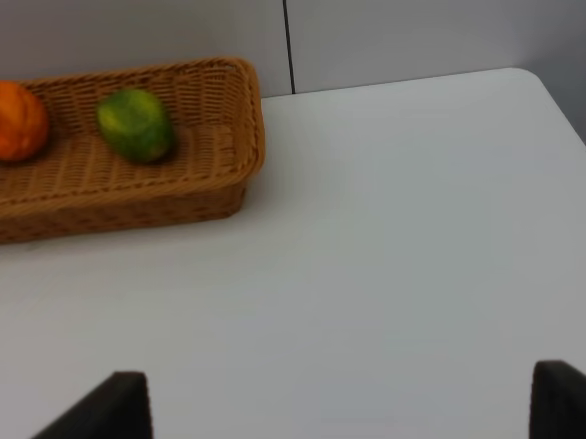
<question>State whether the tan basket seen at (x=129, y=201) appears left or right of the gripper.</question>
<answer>Left</answer>
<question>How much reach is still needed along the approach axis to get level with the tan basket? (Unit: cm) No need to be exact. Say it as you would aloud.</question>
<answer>Thirty-six centimetres</answer>
